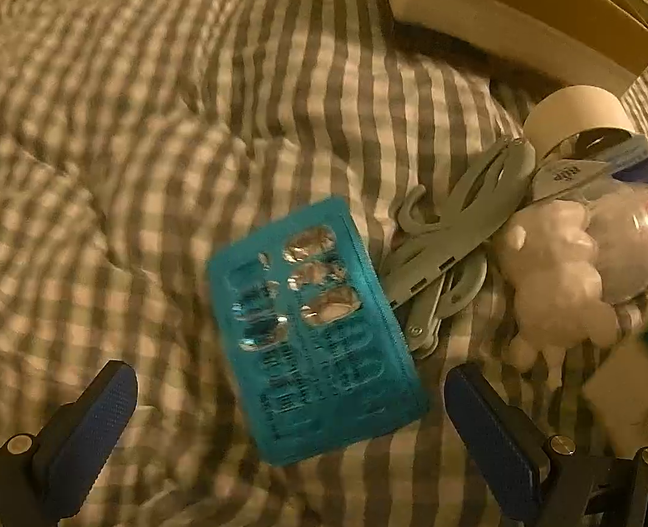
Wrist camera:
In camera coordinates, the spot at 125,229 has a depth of 16.8 centimeters.
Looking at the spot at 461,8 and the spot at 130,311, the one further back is the spot at 461,8.
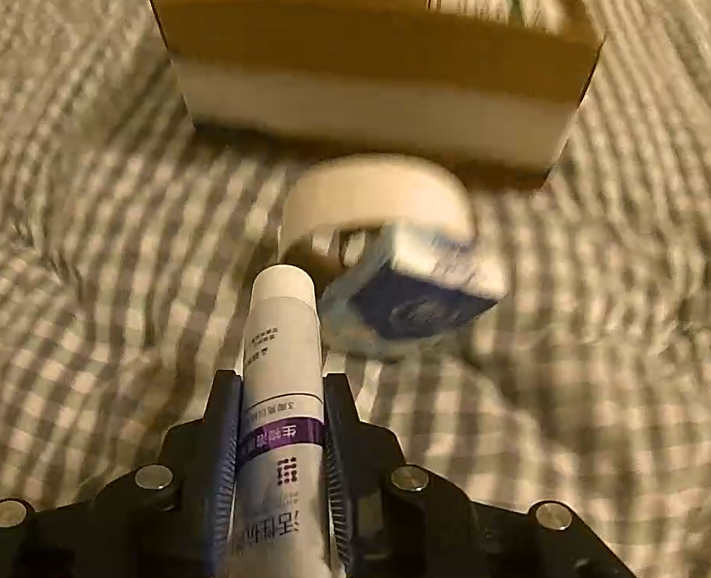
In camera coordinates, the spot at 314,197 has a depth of 18.3 centimeters.
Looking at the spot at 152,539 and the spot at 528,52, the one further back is the spot at 528,52.
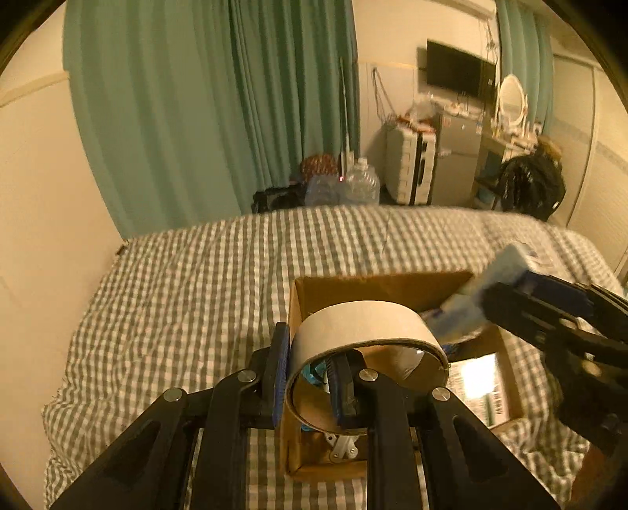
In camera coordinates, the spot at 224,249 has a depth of 44.7 centimeters.
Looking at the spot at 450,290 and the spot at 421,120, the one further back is the spot at 421,120.
